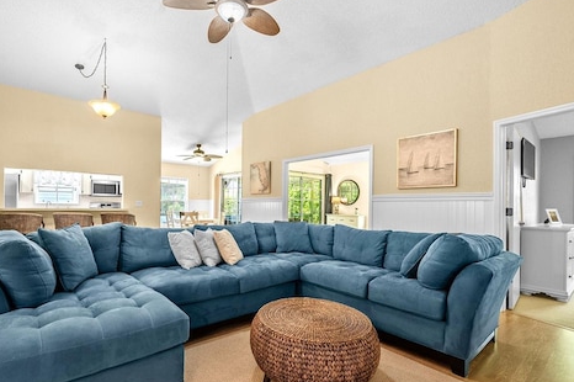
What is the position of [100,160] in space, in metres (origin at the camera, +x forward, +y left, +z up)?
(5.73, 3.89, 0.62)

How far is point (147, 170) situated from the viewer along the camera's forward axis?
252 inches

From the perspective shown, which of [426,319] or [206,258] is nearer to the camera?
[426,319]

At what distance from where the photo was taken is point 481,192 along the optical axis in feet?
12.6

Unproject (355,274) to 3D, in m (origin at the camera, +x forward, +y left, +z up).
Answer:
(2.79, -0.59, -0.77)

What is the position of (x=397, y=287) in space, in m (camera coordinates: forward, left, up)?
(2.47, -0.85, -0.78)

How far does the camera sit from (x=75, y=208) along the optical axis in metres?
5.23

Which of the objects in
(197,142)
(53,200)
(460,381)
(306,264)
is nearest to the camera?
(460,381)

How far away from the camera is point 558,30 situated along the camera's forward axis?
335 cm

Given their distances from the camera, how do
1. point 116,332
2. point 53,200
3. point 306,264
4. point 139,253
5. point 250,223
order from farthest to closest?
point 53,200
point 250,223
point 306,264
point 139,253
point 116,332

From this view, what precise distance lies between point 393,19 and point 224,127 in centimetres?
457

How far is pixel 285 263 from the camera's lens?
316 cm

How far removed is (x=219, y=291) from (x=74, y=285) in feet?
3.67

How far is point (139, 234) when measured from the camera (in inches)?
109

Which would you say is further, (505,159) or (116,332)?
(505,159)

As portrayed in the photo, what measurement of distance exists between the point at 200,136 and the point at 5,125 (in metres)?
4.10

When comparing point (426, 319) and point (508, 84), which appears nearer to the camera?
point (426, 319)

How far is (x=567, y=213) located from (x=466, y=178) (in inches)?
136

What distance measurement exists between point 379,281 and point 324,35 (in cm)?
334

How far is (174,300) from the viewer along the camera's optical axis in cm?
222

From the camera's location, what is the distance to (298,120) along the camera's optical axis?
19.3 ft

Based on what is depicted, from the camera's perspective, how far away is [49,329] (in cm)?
121

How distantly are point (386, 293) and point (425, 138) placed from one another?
8.24ft
